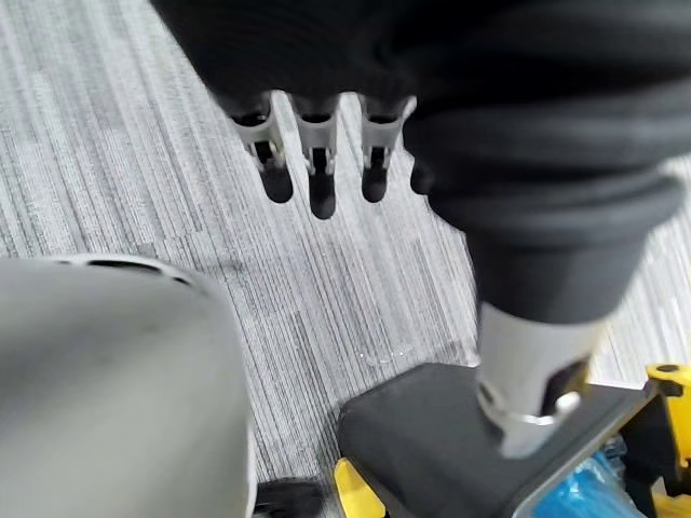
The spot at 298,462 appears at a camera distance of 20.4 inches.
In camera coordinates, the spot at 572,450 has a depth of 10.6 inches.
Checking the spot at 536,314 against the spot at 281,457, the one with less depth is the spot at 536,314.
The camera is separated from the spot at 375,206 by 25.0 inches.
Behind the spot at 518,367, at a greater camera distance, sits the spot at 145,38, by 16.3 inches.
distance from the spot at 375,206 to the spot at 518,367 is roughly 22.7 inches
